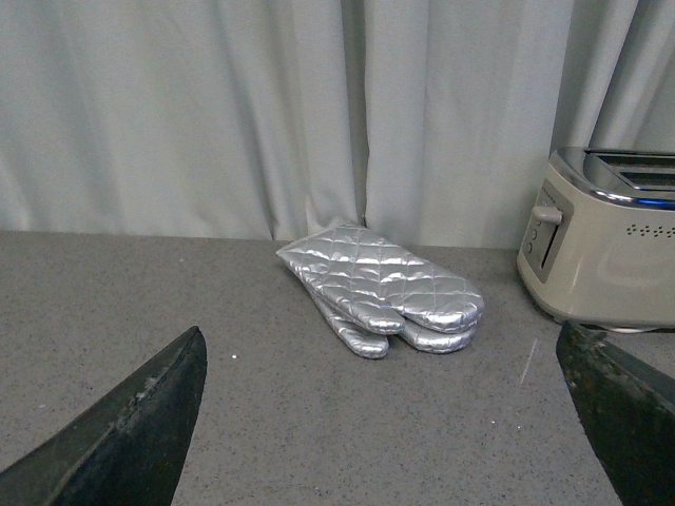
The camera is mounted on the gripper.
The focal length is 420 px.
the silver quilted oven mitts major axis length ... 28.0 cm.
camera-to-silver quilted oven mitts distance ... 54.3 cm.
